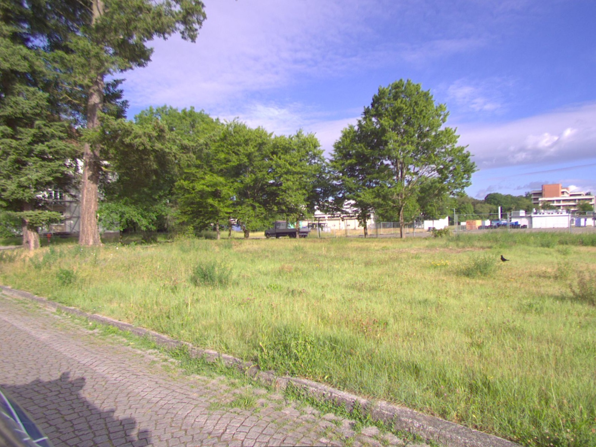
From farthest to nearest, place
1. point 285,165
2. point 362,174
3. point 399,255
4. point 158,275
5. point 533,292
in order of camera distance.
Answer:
1. point 285,165
2. point 362,174
3. point 399,255
4. point 158,275
5. point 533,292

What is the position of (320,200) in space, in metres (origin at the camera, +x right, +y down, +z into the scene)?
(2.12, -2.09, 34.31)

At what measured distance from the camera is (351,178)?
31.4m

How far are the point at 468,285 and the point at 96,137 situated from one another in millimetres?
17701

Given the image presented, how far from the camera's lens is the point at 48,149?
63.8 ft

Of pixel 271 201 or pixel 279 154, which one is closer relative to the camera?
pixel 279 154

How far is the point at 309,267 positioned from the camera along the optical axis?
1212 cm

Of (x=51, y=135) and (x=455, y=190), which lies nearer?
(x=51, y=135)

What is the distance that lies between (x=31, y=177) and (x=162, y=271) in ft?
44.1

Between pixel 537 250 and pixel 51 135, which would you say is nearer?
pixel 537 250

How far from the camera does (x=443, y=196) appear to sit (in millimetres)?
27978

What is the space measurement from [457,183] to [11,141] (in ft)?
80.9

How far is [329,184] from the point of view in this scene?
32.9 meters

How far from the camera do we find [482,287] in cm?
789

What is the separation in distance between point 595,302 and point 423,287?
3017mm

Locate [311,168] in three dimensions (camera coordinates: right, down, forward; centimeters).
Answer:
(116, -459, 3213)

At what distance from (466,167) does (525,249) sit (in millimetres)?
9253

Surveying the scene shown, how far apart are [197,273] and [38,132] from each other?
15.1 metres

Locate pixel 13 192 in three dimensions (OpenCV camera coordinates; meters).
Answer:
(-13.87, -1.50, 18.44)

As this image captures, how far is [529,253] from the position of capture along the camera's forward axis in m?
15.0

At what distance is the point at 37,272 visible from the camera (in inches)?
448

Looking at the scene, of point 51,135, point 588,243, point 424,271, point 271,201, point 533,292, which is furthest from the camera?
point 271,201

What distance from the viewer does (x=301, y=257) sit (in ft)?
48.1
